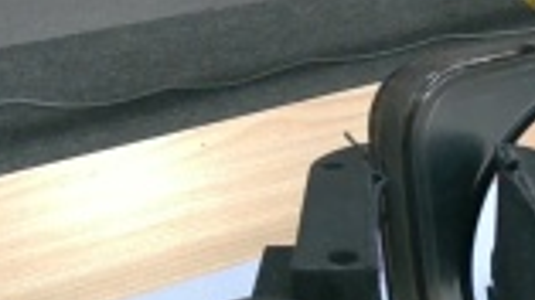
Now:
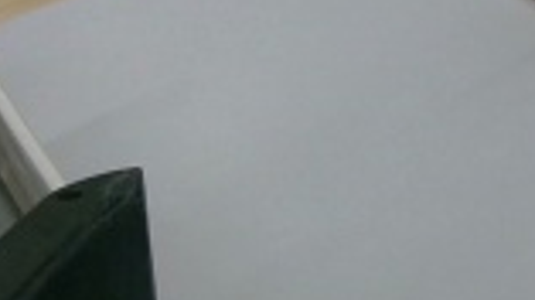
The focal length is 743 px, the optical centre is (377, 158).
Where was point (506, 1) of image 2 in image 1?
out of view
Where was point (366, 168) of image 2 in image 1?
out of view
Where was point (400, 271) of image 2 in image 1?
out of view
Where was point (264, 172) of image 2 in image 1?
out of view
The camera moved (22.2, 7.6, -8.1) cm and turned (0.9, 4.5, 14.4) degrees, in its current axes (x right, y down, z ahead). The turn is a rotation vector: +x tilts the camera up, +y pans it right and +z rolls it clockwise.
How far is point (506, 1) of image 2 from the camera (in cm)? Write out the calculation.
In image 1: out of view, so can't triangulate
Depth by eye ≈ 36.6 cm
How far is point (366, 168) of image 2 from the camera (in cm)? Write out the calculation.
In image 1: out of view, so can't triangulate
Depth by eye ≈ 28.1 cm
